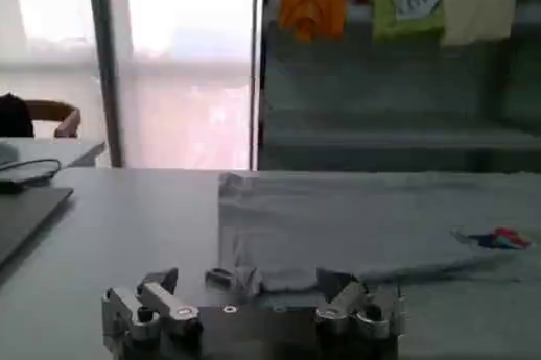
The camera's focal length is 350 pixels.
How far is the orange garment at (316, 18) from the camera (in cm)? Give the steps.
True size ≈ 18.1 cm
Edges: (279, 18), (345, 18)
Size in pixels = 345 - 279 = 66 px
Distance = focal length × true size / size in pixels = 350 × 18.1 / 66 = 96.0 cm
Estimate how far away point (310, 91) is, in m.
1.391
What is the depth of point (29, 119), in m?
1.551
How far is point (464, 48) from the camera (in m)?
1.308
